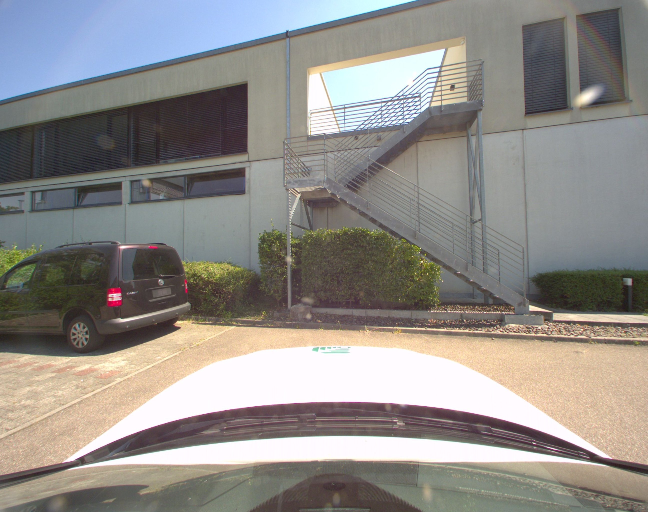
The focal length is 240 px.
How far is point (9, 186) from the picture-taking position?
38.1ft

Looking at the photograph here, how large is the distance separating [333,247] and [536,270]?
5850 mm

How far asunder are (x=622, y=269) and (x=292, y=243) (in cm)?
849

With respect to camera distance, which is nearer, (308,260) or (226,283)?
(308,260)

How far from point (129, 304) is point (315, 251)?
364 centimetres

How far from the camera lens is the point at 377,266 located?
17.9 feet

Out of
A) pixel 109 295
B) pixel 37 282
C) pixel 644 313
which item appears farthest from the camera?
pixel 644 313

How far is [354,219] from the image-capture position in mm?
7953

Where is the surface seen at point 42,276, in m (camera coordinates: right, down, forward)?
(-5.14, 0.39, 4.37)

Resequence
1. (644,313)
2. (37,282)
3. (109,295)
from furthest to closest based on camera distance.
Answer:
(644,313) > (37,282) > (109,295)

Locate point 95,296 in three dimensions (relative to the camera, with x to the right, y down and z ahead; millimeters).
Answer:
(-3791, 680, 3949)

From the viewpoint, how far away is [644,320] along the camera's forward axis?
4499 millimetres

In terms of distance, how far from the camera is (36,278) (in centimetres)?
438

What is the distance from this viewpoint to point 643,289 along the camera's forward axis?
5.28m

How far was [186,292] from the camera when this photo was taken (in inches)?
212

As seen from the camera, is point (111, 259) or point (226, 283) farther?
point (226, 283)

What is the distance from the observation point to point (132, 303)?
423cm

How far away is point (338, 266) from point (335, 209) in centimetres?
298

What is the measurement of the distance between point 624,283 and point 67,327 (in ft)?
36.5

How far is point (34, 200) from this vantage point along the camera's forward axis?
11386mm

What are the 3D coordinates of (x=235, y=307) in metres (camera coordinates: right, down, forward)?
(-2.34, 1.32, 6.10)

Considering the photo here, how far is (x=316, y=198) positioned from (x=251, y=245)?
10.7ft
